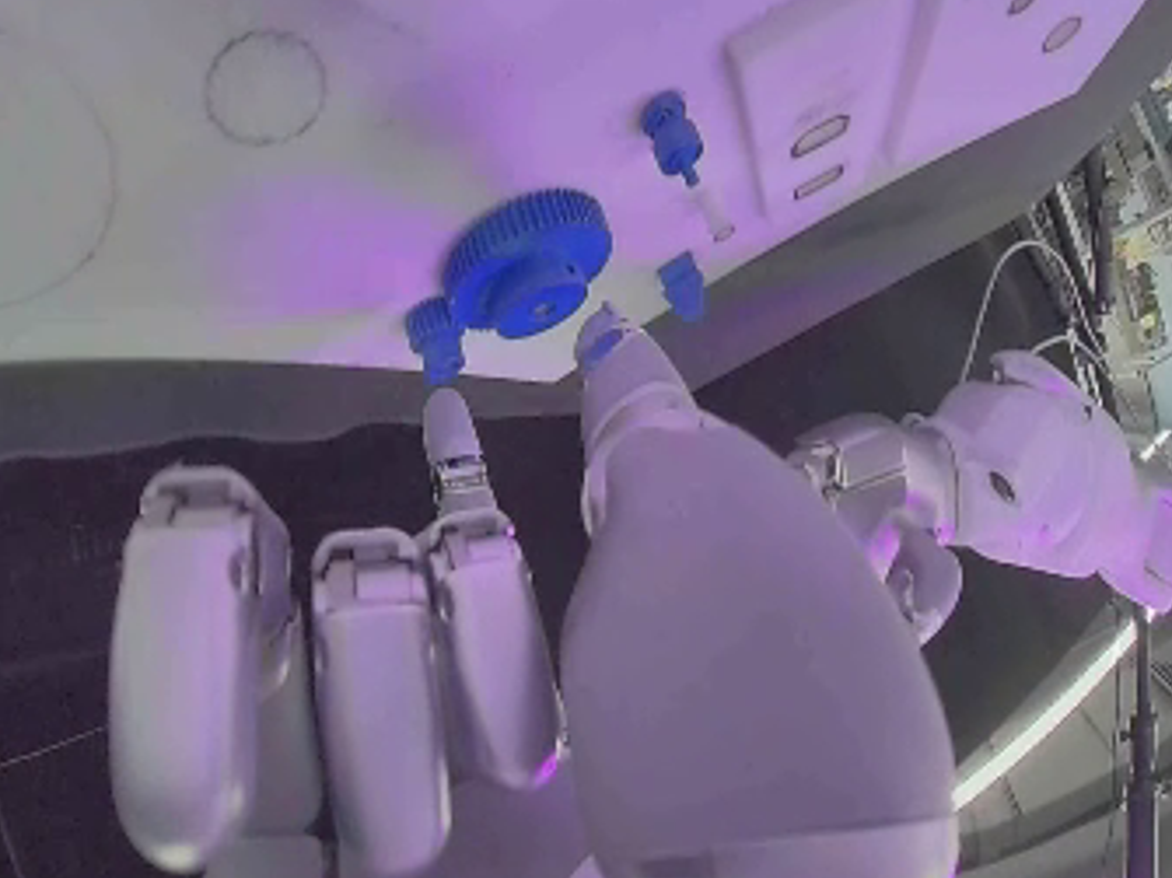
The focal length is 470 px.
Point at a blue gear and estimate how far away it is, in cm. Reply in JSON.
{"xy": [526, 264], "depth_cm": 14.2}
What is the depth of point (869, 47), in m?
0.10
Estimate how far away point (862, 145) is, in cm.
15.6
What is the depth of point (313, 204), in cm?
9.7
